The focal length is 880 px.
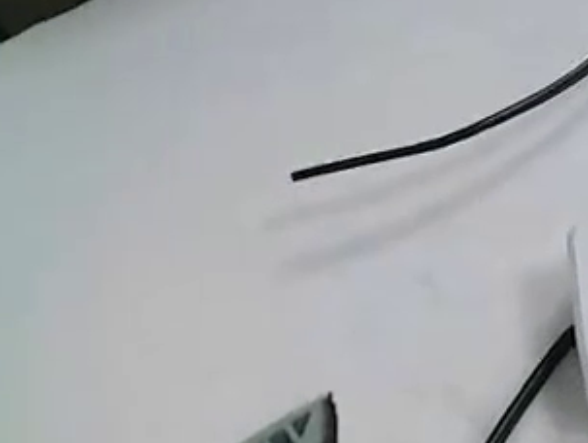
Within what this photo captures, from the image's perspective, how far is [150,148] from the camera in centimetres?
29.9

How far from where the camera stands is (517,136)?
9.60 inches

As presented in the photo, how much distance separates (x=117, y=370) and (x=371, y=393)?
79mm

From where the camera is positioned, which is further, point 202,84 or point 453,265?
point 202,84

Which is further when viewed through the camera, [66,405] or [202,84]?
[202,84]

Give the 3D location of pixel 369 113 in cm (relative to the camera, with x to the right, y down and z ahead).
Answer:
(2.3, -3.3, 26.9)

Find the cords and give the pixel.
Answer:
[484, 123]

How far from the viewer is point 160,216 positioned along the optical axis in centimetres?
28.2

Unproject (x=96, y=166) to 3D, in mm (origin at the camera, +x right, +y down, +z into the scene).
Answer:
(-66, -18, 304)

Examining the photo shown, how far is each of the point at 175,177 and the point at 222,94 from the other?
0.034 metres

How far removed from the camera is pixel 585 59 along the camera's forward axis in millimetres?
248

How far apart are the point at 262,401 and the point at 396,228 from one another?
6.0 cm

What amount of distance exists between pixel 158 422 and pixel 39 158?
4.69 inches

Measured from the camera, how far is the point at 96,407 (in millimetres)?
254

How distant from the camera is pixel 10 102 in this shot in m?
0.340

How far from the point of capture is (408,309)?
0.229 metres

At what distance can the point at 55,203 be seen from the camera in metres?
0.303

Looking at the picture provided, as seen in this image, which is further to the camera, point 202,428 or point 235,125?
point 235,125
